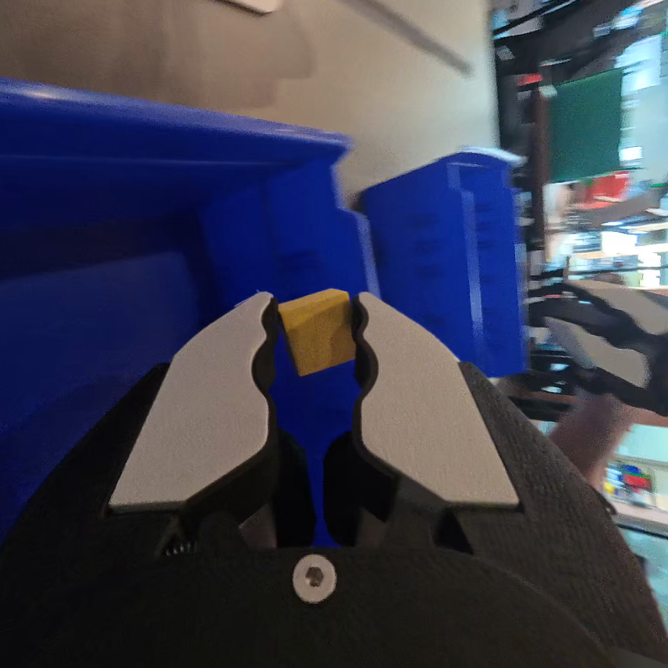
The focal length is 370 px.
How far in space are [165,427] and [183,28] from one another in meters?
0.241

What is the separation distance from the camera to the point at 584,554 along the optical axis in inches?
2.29

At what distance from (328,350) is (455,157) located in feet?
0.869

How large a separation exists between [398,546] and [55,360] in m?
0.168

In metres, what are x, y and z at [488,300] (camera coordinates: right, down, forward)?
(0.208, -0.047, 0.513)

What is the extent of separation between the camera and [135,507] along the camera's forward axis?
61 mm

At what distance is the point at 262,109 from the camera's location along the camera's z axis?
10.09 inches

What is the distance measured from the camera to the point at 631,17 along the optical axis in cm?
403.5

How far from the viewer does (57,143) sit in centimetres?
8.8

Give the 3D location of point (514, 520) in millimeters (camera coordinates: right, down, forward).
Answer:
(29, 30, 62)

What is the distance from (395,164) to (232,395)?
40.8cm

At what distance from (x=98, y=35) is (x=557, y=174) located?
198.0 centimetres

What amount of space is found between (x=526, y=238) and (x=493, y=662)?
220.4 cm

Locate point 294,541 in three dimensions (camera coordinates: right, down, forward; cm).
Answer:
(-2.3, 11.4, 20.5)

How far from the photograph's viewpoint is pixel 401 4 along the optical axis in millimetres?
426

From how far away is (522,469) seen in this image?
7.0 cm

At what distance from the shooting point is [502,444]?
0.075 metres

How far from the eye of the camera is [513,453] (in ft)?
0.239
